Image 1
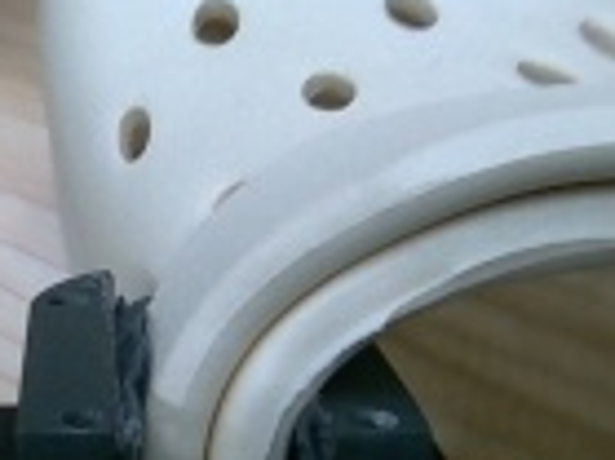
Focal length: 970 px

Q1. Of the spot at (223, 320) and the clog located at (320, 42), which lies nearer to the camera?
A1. the spot at (223, 320)

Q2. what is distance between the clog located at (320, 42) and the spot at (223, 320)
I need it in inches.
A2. 1.7 in

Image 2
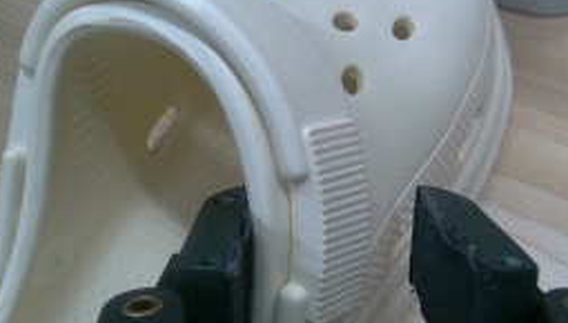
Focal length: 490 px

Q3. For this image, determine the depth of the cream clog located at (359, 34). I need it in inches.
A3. 4.2 in

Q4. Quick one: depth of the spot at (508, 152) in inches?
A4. 6.6 in

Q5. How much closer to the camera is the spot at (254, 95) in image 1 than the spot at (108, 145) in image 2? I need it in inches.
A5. 1.7 in

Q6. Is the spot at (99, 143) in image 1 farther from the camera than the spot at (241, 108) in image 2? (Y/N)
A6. Y

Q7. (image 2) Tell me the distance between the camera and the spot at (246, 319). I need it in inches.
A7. 3.3 in

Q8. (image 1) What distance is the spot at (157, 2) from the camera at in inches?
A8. 5.0 in

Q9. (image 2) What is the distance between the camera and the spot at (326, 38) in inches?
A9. 4.1 in

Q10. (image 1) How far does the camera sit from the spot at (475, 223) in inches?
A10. 3.3 in

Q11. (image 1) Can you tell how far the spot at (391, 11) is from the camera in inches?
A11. 4.8 in

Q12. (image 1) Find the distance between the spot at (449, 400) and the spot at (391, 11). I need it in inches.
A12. 3.2 in

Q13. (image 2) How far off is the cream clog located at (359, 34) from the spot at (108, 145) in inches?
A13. 3.3 in

